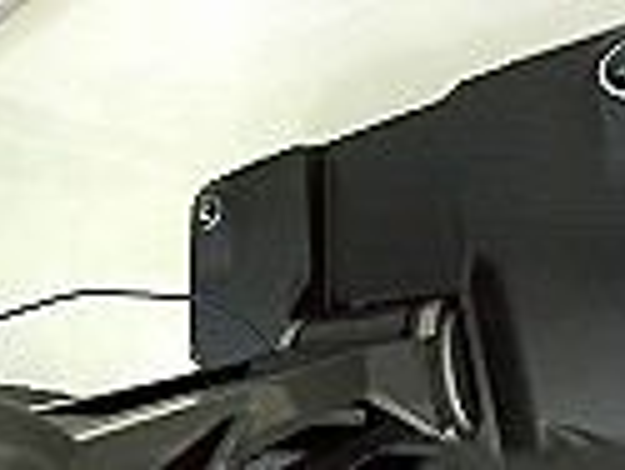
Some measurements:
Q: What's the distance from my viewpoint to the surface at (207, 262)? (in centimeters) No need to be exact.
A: 67 centimeters
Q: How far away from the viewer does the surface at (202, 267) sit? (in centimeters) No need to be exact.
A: 68 centimeters
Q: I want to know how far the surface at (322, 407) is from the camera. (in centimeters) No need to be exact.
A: 27 centimeters
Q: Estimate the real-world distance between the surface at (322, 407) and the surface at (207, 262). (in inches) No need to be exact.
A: 17 inches
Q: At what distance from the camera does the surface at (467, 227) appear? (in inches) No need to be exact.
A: 17 inches
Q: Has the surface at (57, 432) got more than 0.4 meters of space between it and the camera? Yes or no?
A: No
